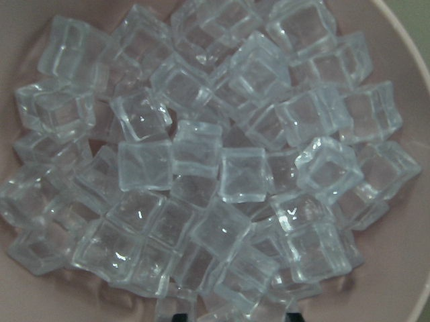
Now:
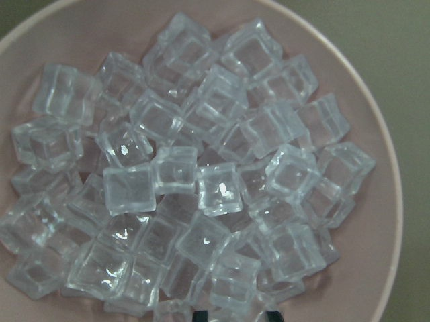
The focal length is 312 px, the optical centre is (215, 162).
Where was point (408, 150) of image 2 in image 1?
out of view
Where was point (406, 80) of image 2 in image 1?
out of view
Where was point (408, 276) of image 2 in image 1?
out of view
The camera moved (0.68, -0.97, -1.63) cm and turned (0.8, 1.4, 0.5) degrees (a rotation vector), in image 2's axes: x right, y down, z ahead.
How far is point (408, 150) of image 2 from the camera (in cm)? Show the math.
Match in image 1: out of view, so can't triangulate
Estimated depth ≈ 26.9 cm
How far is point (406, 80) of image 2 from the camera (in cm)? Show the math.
Match in image 1: out of view, so can't triangulate
Estimated depth ≈ 27.7 cm
